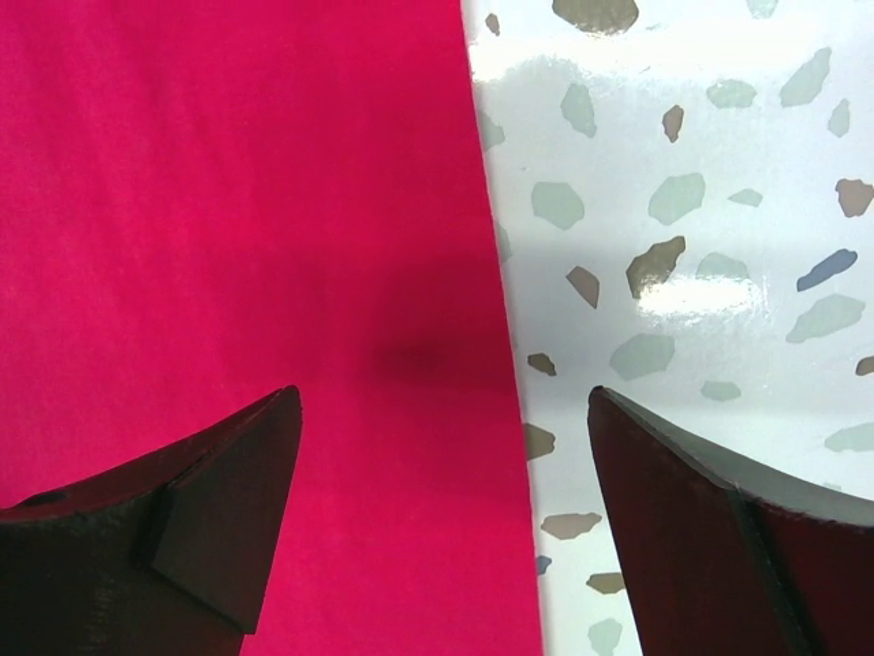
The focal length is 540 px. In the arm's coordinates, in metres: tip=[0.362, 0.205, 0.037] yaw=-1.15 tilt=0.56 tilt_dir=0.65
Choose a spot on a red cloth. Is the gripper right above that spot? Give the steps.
Red cloth: pixel (243, 205)
Where the gripper would land: (454, 369)
Error right in the picture ≈ -0.063 m
Error up in the picture ≈ 0.051 m
Picture right, in the arm's axes = (cos(yaw), sin(yaw)) = (cos(-1.15), sin(-1.15)) = (0.408, -0.913)
Picture up, in the arm's axes = (-sin(yaw), cos(yaw)) = (0.913, 0.408)
Move = error right × picture right + error up × picture up = -0.063 × (0.408, -0.913) + 0.051 × (0.913, 0.408) = (0.021, 0.078) m
New position = tip + move = (0.362, 0.205) + (0.021, 0.078) = (0.383, 0.283) m
Length of the move = √(0.021² + 0.078²) = 0.081 m
Lined up (within 0.02 m)? 0.081 ≥ 0.02, so no
